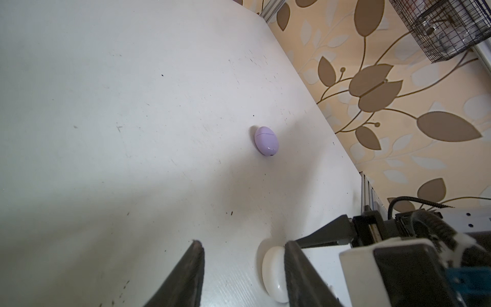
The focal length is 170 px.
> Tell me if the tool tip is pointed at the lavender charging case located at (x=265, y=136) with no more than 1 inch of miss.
no
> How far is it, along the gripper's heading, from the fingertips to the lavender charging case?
7.8 inches
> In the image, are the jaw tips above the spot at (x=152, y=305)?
yes
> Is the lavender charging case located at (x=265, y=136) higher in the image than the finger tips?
yes
